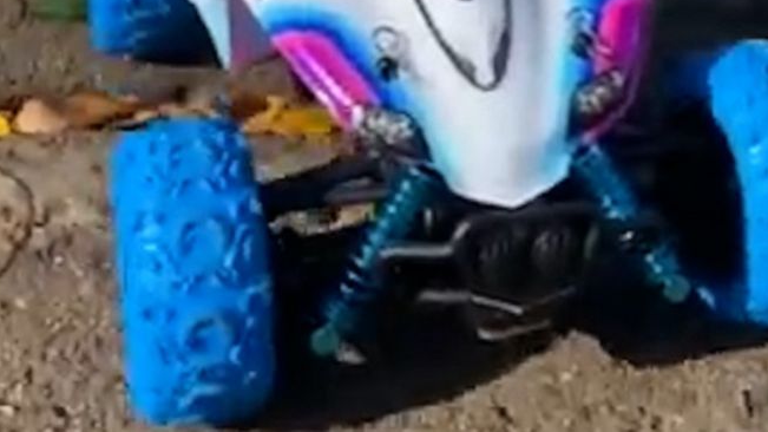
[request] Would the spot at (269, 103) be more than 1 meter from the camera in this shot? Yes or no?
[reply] yes
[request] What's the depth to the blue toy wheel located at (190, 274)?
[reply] roughly 1.39 meters
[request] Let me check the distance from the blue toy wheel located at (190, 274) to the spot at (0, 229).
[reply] roughly 0.19 meters
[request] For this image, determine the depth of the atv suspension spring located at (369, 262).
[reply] roughly 1.43 meters
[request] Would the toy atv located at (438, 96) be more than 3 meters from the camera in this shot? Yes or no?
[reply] no
